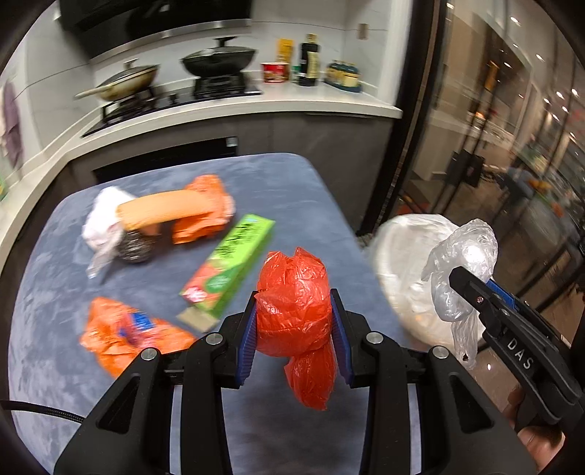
- How far away from the viewer does the spot at pixel [159, 217] sit?
- Approx. 23.6 cm.
- Between the spot at pixel [180, 186] and the spot at pixel [404, 177], what's closest to the camera?
- The spot at pixel [180, 186].
- closer one? the spot at pixel [431, 333] / the spot at pixel [161, 171]
- The spot at pixel [431, 333].
- Please compute the straight-line distance between the spot at pixel [431, 333] and the spot at pixel [180, 186].
- Approx. 48.8 cm.
- Is the spot at pixel [401, 110] nearer than 50 cm to the camera or not?
- No.
- Measure the spot at pixel [159, 217] to the spot at pixel [401, 110], straight line.
- Approx. 93.6 cm.
